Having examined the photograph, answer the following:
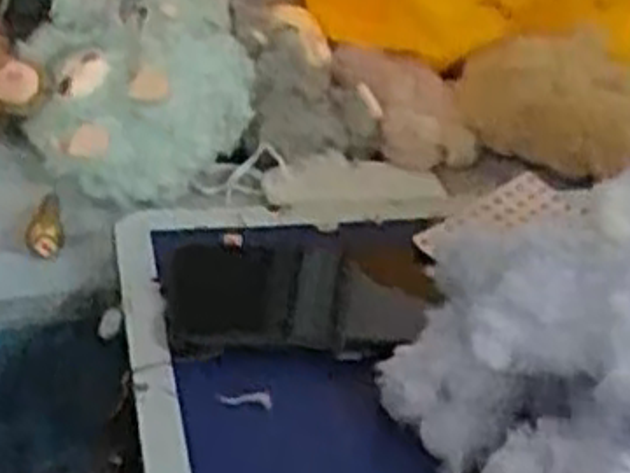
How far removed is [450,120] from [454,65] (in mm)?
38

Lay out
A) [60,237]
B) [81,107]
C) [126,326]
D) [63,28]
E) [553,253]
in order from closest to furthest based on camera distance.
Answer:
[553,253], [126,326], [60,237], [81,107], [63,28]

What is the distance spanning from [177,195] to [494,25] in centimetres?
21.8

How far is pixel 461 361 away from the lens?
48.7 cm

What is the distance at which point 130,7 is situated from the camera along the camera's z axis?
2.373ft

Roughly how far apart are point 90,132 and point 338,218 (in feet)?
0.508

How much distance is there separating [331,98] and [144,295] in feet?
0.712

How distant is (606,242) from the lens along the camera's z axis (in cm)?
44.4

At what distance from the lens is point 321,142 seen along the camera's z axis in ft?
2.323

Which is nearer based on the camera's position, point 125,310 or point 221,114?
point 125,310

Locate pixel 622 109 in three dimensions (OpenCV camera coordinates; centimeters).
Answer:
(18.2, -7.5, 69.9)

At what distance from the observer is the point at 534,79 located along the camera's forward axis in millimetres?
692

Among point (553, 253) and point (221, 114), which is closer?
point (553, 253)

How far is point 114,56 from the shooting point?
67.8 centimetres

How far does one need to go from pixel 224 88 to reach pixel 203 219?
90mm

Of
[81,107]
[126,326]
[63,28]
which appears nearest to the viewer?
[126,326]

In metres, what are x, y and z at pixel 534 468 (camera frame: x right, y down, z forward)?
(0.085, 0.090, 0.455)

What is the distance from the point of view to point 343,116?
0.724 m

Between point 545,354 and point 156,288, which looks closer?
point 545,354

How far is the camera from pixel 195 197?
2.170 ft

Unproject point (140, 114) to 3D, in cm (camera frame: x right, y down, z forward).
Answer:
(-9.8, -6.9, 64.8)

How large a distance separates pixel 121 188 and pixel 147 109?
0.047 metres

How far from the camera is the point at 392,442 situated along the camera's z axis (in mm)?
499
